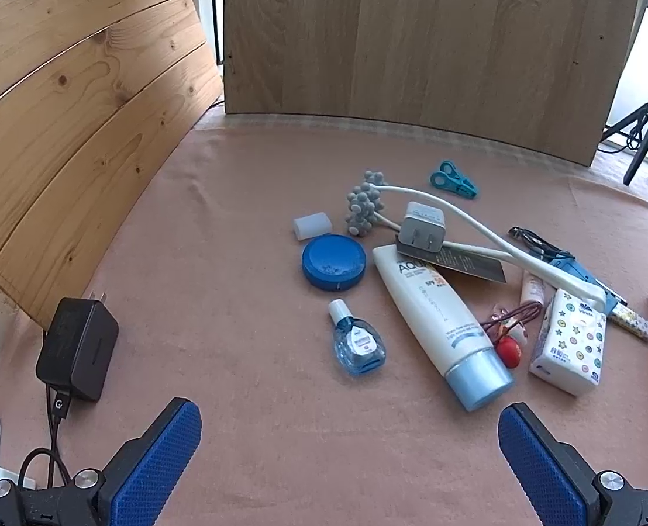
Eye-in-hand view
<question>Which of these is closer to the viewer: the point at column 155, row 306 or the point at column 298, row 23?</question>
<answer>The point at column 155, row 306</answer>
<question>distance from camera to the point at column 429, row 175? Measure in cm.</question>
<answer>About 37.7 centimetres</answer>
<question>In terms of distance to the camera, which is greater: the point at column 351, row 258 or the point at column 220, row 184?</question>
<answer>The point at column 220, row 184</answer>
<question>Depth-wise, which is further back, the point at column 552, row 189 or the point at column 301, row 440?</question>
<answer>The point at column 552, row 189</answer>
<question>Find the distance between the point at column 301, row 440 and the point at column 220, row 184. Measure in cm.</question>
<answer>About 26.4 centimetres</answer>
